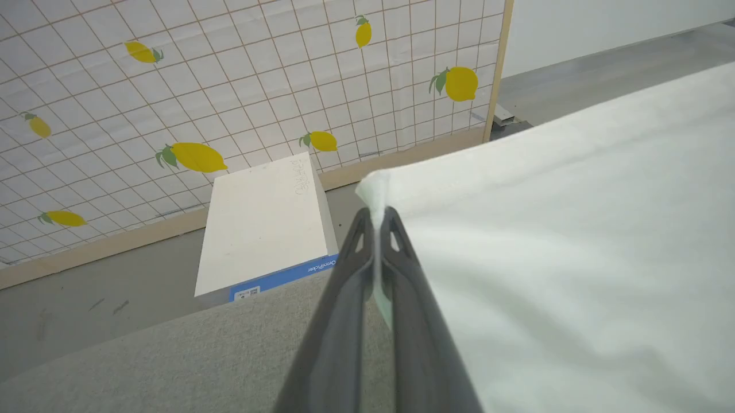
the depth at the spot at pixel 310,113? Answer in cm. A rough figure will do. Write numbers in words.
fifty-nine centimetres
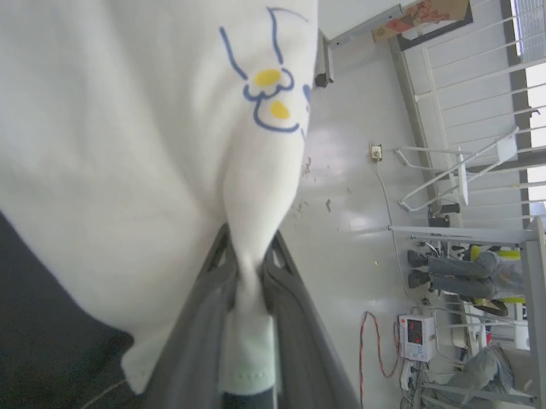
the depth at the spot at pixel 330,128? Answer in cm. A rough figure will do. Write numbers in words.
one hundred fifty-four centimetres
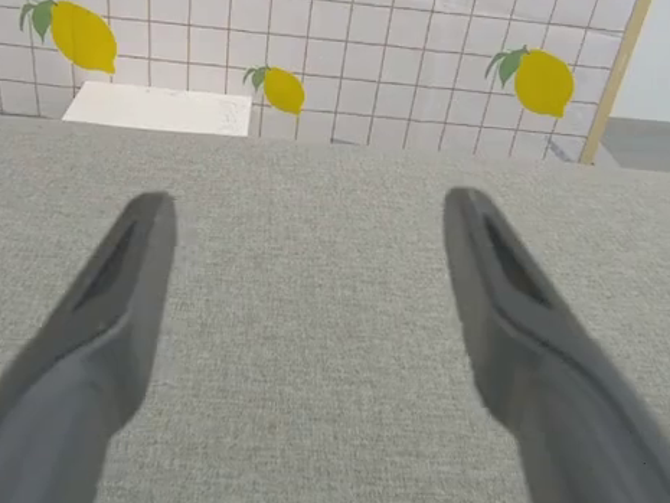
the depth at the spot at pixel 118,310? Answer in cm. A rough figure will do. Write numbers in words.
nine centimetres
